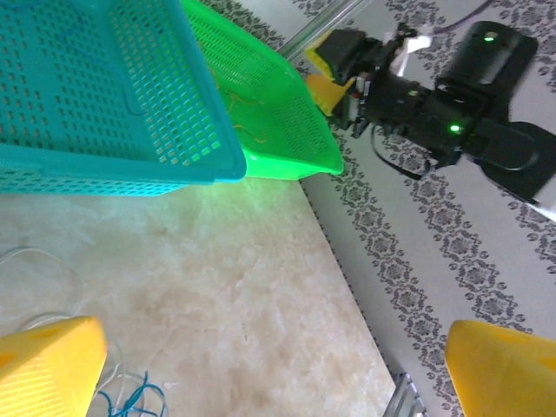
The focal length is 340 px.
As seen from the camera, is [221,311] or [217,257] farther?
[217,257]

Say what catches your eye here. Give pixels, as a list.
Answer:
- blue strand [130, 400]

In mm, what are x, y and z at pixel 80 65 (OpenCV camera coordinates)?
(-217, -165, 382)

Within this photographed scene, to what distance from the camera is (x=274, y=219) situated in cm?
56.5

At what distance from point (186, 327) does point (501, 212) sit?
559mm

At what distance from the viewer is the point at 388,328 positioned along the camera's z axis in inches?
27.53

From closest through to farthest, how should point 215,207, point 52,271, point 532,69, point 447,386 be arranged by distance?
point 52,271 → point 215,207 → point 532,69 → point 447,386

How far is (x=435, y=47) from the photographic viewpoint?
0.635 m

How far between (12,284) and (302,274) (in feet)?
1.291

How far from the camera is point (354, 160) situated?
2.397ft

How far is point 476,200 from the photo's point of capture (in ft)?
2.003

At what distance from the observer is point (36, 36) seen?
0.354 m

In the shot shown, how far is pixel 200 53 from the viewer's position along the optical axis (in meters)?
0.391

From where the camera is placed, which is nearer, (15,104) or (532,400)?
(532,400)

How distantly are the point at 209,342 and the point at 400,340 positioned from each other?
483 millimetres

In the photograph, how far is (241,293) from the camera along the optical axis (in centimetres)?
42.3

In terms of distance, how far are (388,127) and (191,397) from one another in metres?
0.336

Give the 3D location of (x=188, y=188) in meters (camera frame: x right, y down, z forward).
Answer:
(-0.107, -0.029, 0.435)
